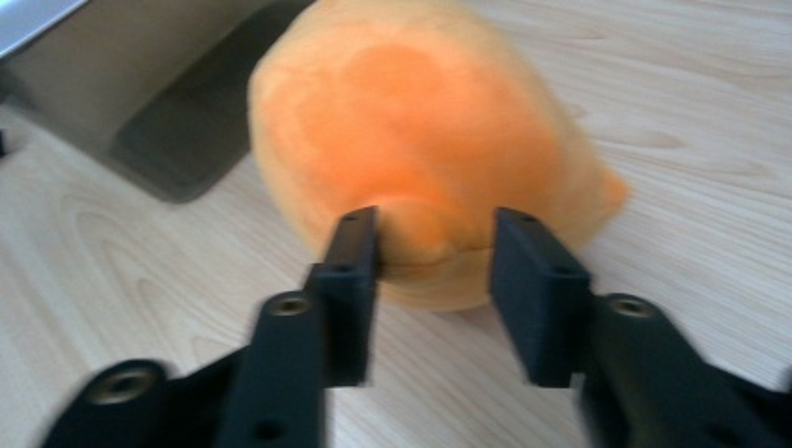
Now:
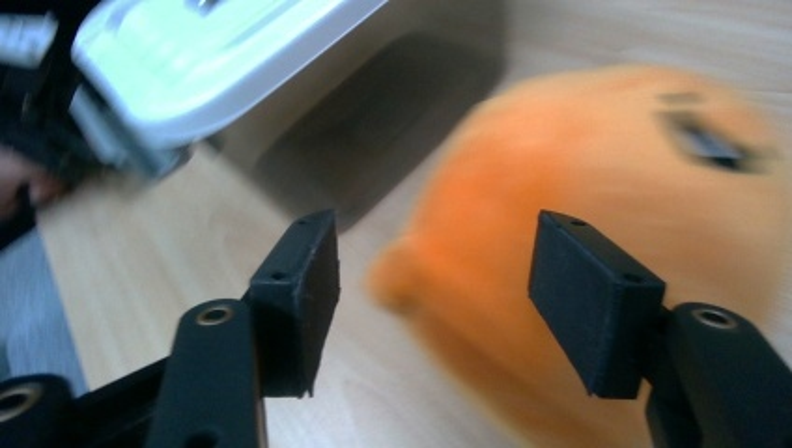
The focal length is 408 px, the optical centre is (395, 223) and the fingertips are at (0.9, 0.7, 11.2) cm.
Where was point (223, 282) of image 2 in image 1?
[75, 262]
